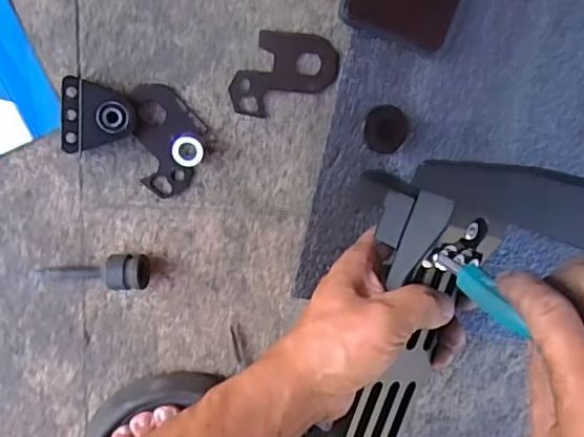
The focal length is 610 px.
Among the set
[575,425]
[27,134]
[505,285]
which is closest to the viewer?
[575,425]

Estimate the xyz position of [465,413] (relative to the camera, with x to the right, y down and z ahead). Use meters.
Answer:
(0.132, 0.147, 0.460)

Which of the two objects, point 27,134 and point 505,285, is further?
point 27,134

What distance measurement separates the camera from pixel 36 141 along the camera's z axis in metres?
0.409

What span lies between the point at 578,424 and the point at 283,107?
264mm

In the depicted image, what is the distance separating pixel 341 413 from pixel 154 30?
0.893ft

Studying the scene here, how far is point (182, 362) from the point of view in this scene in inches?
17.38

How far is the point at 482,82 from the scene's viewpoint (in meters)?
0.420

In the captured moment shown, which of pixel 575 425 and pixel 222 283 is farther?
pixel 222 283

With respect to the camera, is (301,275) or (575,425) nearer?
(575,425)

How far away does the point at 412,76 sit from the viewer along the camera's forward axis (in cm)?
41.6

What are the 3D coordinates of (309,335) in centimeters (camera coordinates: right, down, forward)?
(1.0, 6.4, 33.3)

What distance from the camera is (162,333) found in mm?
437

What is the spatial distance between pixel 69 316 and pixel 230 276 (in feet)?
0.383

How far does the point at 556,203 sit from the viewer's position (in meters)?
0.238

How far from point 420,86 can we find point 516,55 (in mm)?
70

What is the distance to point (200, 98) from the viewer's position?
1.359ft

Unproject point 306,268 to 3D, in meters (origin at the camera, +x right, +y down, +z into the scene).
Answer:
(0.010, 0.034, 0.420)

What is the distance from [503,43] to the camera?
1.369ft

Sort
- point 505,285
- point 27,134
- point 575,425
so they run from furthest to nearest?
point 27,134 > point 505,285 > point 575,425

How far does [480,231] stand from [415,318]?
0.223 ft

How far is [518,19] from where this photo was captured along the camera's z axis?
414 millimetres

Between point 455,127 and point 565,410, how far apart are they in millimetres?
219
